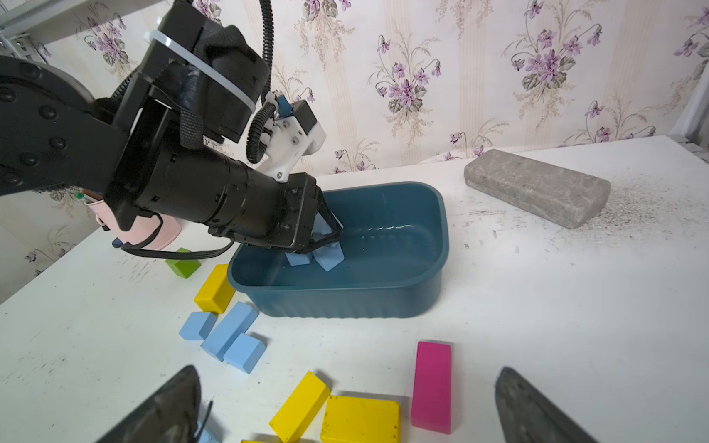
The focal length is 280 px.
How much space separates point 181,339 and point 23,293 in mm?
433

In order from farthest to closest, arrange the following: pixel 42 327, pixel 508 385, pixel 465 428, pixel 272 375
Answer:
pixel 42 327
pixel 272 375
pixel 465 428
pixel 508 385

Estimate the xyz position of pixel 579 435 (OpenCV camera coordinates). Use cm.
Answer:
(5.3, 4.7, 6.6)

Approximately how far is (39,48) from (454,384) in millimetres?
970

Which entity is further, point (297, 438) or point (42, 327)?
point (42, 327)

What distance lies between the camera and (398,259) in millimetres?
359

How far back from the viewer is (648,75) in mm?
437

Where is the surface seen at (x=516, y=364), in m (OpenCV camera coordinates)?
(0.137, 0.114, 0.239)

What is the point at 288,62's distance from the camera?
524mm

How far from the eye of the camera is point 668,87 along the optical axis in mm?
442

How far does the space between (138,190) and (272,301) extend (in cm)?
16.7

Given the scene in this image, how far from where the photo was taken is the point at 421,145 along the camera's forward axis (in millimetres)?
566

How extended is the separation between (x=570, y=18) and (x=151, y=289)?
737 millimetres

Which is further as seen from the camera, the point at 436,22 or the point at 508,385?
the point at 436,22

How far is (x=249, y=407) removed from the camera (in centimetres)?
26.1

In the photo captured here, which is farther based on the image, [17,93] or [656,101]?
[656,101]

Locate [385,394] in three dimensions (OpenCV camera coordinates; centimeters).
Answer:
(2.7, 14.1, 24.4)

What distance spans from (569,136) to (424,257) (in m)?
0.38

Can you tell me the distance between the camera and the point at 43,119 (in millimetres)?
140

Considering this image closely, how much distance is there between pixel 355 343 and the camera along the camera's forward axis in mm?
287

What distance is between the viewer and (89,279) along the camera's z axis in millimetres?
496

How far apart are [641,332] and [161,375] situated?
18.51 inches

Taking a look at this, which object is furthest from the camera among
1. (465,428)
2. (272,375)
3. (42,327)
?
(42,327)
